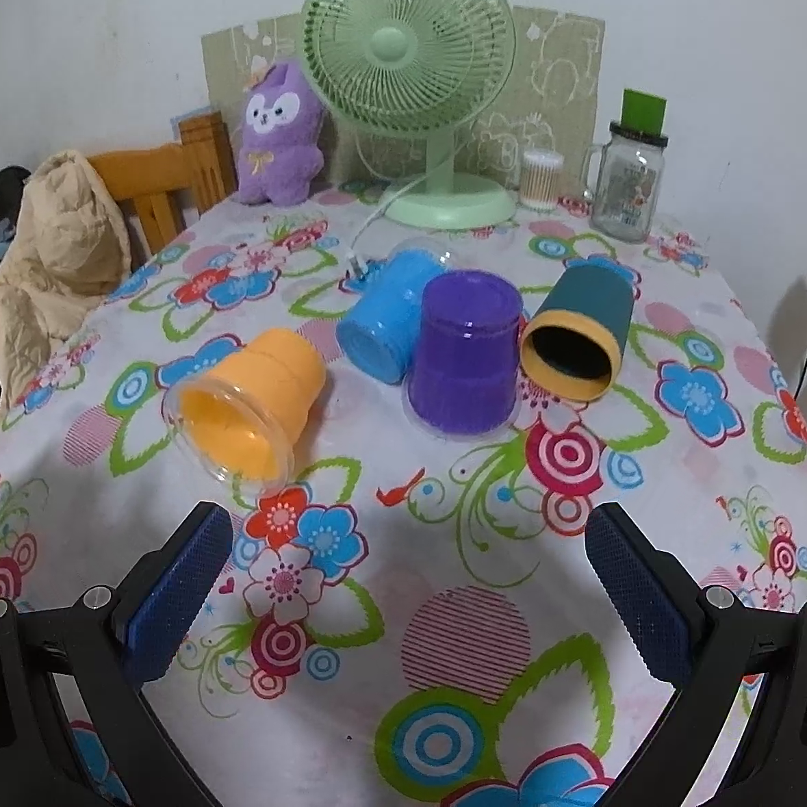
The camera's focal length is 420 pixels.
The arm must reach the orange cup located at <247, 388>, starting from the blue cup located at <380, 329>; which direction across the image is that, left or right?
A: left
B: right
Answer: A
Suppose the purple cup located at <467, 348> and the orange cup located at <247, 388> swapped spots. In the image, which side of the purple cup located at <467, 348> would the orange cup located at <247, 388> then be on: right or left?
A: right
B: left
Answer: A
